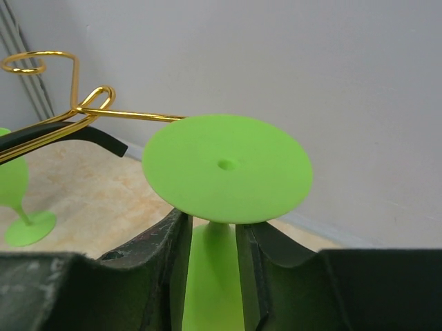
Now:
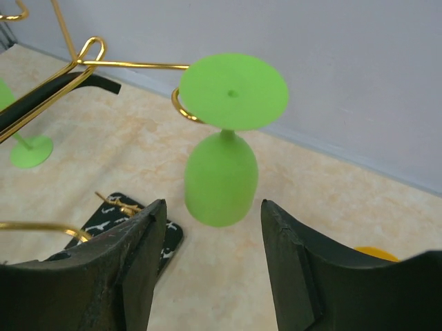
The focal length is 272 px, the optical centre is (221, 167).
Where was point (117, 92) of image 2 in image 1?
[121, 156]
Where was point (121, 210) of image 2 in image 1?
hidden
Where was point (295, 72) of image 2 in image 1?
[332, 158]
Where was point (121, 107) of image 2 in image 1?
[137, 188]
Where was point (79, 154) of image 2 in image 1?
[81, 235]
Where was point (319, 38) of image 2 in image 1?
[359, 121]
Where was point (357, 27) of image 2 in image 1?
[404, 108]
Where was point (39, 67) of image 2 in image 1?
[67, 146]
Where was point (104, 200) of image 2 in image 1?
hidden
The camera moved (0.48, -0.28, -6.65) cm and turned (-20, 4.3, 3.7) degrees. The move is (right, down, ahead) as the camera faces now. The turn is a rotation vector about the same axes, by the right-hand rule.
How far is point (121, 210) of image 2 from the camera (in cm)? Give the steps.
In image 1: hidden, so can't triangulate
Depth ~ 41.3 cm
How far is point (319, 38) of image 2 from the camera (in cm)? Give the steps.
In image 1: (359, 121)
Lens distortion: small
Corrected for the turn = (359, 121) rotated by (20, -4.3, -3.7) degrees = (344, 7)
Shift in y = 7 - 38 = -31 px
Pixels from centre = 7 - 167 = -160 px
Depth = (focal length * move down - pixels from centre * move ahead) / shift = (272 * (-0.28) - (-160) * (-6.65)) / (-31) = (-76.16 - 1064) / (-31) = -1140.16 / (-31) = 36.8 cm
